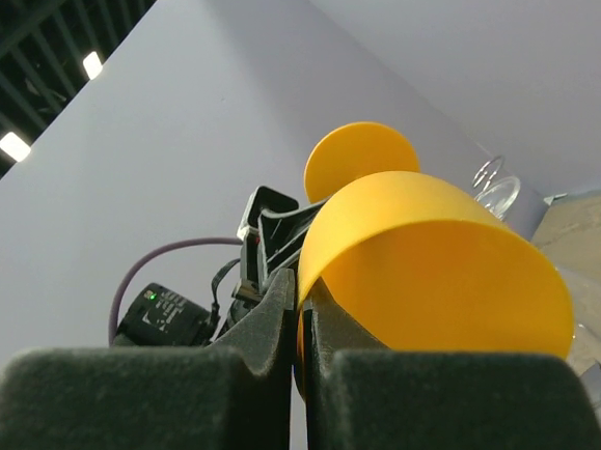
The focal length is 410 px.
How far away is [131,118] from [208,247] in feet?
0.946

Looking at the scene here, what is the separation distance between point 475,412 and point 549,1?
73.4cm

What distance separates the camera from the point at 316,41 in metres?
0.876

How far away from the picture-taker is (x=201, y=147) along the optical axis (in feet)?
2.628

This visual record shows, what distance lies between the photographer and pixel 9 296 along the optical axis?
0.707 m

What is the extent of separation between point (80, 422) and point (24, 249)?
2.749 ft

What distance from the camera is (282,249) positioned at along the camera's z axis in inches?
10.09

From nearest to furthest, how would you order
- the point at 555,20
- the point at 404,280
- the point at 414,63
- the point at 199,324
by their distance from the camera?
the point at 404,280
the point at 199,324
the point at 555,20
the point at 414,63

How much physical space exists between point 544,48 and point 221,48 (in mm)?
587

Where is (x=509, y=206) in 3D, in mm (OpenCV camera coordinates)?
(163, -14, 316)

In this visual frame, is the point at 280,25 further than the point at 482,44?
Yes

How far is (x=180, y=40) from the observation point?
824mm

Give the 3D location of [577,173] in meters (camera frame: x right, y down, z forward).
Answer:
(0.561, -0.104, 0.815)

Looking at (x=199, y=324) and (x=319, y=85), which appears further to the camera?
(x=319, y=85)

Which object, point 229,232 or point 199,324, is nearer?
point 199,324

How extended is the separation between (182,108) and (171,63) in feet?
0.311

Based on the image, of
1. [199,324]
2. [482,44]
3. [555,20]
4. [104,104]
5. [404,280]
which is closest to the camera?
[404,280]

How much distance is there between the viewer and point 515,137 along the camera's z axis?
838 millimetres

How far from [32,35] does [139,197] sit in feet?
7.176

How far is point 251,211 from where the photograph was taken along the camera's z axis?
33.9cm

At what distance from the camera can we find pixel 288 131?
838 mm

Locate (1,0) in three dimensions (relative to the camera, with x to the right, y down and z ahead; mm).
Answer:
(-1471, -1105, 2020)

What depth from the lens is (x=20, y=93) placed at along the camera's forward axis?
2.488m
